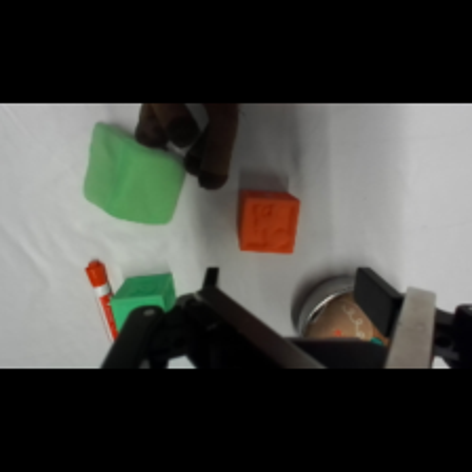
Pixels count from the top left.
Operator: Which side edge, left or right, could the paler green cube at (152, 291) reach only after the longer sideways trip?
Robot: right
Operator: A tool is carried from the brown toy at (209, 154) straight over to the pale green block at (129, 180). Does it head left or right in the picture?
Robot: left
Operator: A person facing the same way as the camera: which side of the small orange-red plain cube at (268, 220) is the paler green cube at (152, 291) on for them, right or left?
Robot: left
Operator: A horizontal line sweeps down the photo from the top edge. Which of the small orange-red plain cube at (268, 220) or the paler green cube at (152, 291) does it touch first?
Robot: the small orange-red plain cube
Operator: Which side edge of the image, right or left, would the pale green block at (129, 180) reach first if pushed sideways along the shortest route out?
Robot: left
